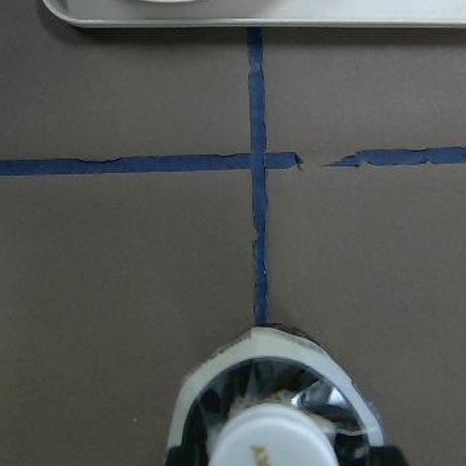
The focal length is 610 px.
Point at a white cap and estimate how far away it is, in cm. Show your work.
Pixel: (296, 440)
Edges: (218, 436), (325, 436)
Span in the image = 325 - 218 = 107 px
Actual span ~ 3.0 cm
Distance = focal length * actual span / span in the image = 610 * 3.0 / 107 = 17.1 cm
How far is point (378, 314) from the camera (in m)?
0.343
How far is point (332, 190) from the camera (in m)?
0.363
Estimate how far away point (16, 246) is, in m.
0.370
